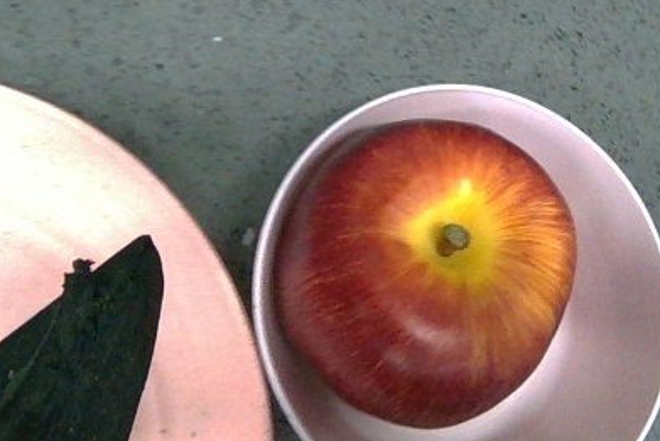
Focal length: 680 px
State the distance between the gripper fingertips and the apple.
2.1 inches

